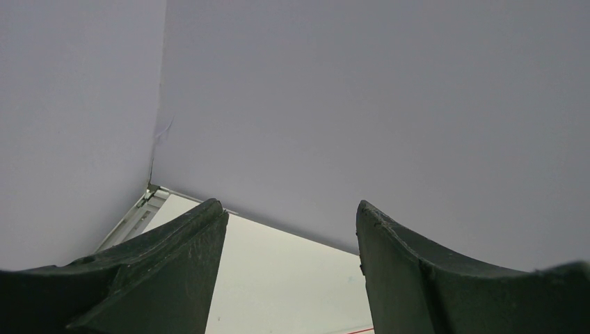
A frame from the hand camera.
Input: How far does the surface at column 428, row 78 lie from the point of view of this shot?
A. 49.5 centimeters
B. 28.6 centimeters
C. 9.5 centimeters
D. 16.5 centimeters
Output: A
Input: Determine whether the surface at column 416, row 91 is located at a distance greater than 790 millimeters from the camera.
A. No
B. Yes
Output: A
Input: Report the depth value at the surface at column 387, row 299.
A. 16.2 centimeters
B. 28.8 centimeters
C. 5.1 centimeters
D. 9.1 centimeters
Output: D
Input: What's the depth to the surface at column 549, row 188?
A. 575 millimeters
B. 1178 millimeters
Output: A
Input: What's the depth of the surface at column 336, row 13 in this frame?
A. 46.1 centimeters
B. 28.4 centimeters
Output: A
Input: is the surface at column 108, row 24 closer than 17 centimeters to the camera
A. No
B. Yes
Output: A
